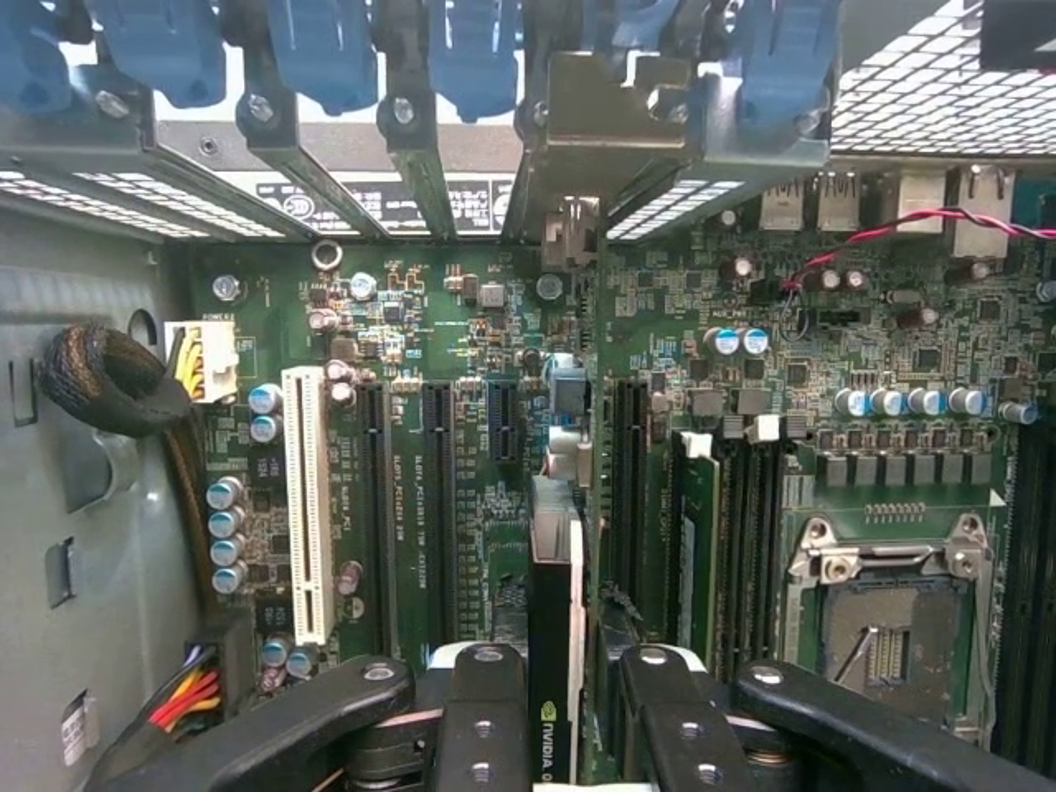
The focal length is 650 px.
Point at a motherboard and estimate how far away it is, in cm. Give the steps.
Location: (786, 466)
Opposite edges: (207, 438), (1013, 492)
Size in the image = √((1013 - 207)² + (492 - 438)²) = 808 px
Actual size ≈ 27.5 cm
Depth = focal length · actual size / size in the image = 650 · 27.5 / 808 = 22.1 cm
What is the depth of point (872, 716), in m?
0.09
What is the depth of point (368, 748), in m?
0.09
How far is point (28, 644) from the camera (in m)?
0.14
